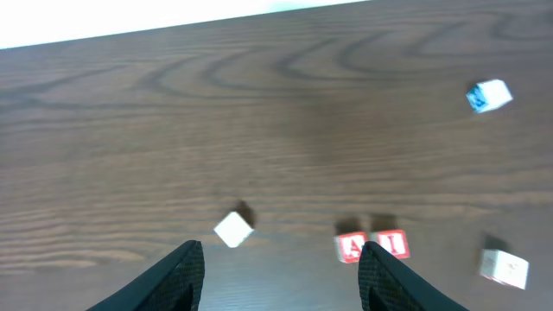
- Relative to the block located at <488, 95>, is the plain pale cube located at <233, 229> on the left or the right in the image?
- Left.
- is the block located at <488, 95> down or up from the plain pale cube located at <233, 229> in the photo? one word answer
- Up.
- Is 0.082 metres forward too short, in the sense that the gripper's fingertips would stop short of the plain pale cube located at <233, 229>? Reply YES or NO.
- YES.
